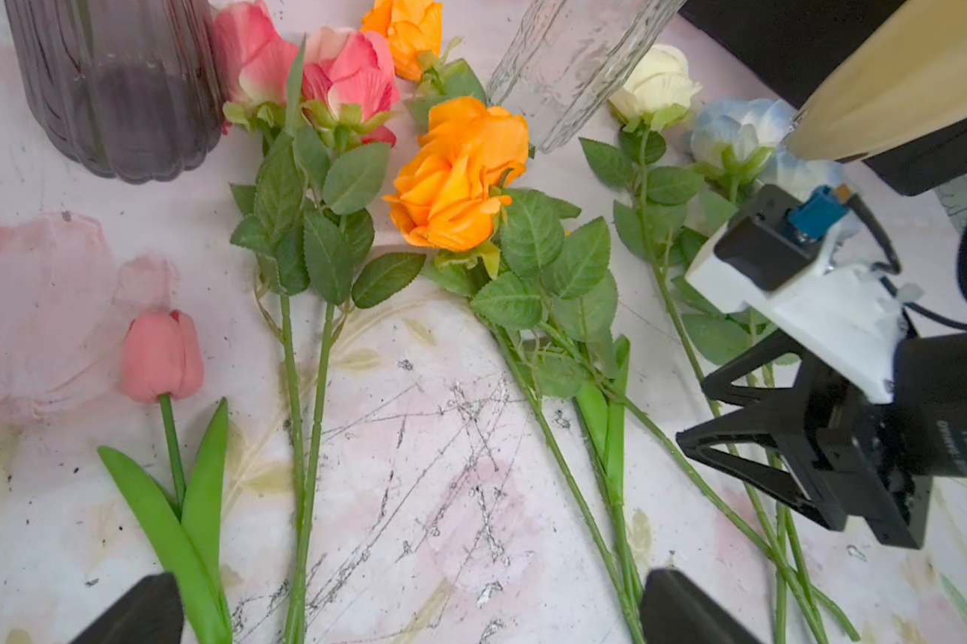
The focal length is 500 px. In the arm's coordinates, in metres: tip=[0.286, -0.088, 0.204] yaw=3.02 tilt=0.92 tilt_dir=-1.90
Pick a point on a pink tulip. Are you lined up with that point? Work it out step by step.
Pink tulip: pixel (163, 368)
Spot straight below the gripper: (312, 575)
Gap right in the picture ≈ -0.081 m
Gap up in the picture ≈ 0.085 m
Picture right, in the arm's axes = (cos(yaw), sin(yaw)) = (cos(3.02), sin(3.02)) = (-0.993, 0.121)
Picture up, in the arm's axes = (-sin(yaw), cos(yaw)) = (-0.121, -0.993)
Move = gap right × picture right + gap up × picture up = -0.081 × (-0.993, 0.121) + 0.085 × (-0.121, -0.993) = (0.070, -0.094) m
Goal = tip + move = (0.286, -0.088) + (0.070, -0.094) = (0.356, -0.182) m
Length of the move = √(0.070² + (-0.094)²) = 0.117 m
Lined up (within 0.02 m)? 0.117 ≥ 0.02, so no
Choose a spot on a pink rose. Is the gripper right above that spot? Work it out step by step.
Pink rose: pixel (348, 75)
Spot straight below the gripper: (312, 575)
Gap right in the picture ≈ -0.005 m (as if seen from straight overhead; perspective puts the point's pixel right of the landing spot)
Gap up in the picture ≈ 0.263 m
Picture right, in the arm's axes = (cos(yaw), sin(yaw)) = (cos(3.02), sin(3.02)) = (-0.993, 0.121)
Picture up, in the arm's axes = (-sin(yaw), cos(yaw)) = (-0.121, -0.993)
Move = gap right × picture right + gap up × picture up = -0.005 × (-0.993, 0.121) + 0.263 × (-0.121, -0.993) = (-0.027, -0.262) m
Goal = tip + move = (0.286, -0.088) + (-0.027, -0.262) = (0.259, -0.350) m
Length of the move = √((-0.027)² + (-0.262)²) = 0.263 m
Lined up (within 0.02 m)? 0.263 ≥ 0.02, so no
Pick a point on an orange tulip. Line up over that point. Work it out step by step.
Orange tulip: pixel (402, 16)
Spot straight below the gripper: (312, 575)
Gap right in the picture ≈ 0.029 m
Gap up in the picture ≈ 0.323 m
Picture right, in the arm's axes = (cos(yaw), sin(yaw)) = (cos(3.02), sin(3.02)) = (-0.993, 0.121)
Picture up, in the arm's axes = (-sin(yaw), cos(yaw)) = (-0.121, -0.993)
Move = gap right × picture right + gap up × picture up = 0.029 × (-0.993, 0.121) + 0.323 × (-0.121, -0.993) = (-0.068, -0.317) m
Goal = tip + move = (0.286, -0.088) + (-0.068, -0.317) = (0.218, -0.405) m
Length of the move = √((-0.068)² + (-0.317)²) = 0.324 m
Lined up to begin with (within 0.02 m)? 0.324 ≥ 0.02, so no
